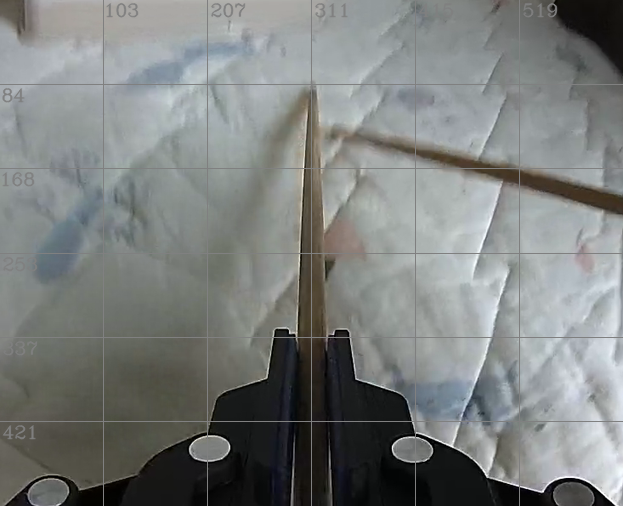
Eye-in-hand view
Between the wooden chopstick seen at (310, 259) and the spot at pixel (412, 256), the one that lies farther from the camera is the spot at pixel (412, 256).
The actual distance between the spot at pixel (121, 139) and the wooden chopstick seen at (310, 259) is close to 0.107 m.
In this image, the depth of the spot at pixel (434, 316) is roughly 0.186 m.
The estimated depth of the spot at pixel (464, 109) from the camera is 0.288 m.
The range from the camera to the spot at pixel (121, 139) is 0.204 m.
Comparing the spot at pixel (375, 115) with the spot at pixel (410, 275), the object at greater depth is the spot at pixel (375, 115).
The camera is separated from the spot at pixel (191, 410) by 0.144 m.
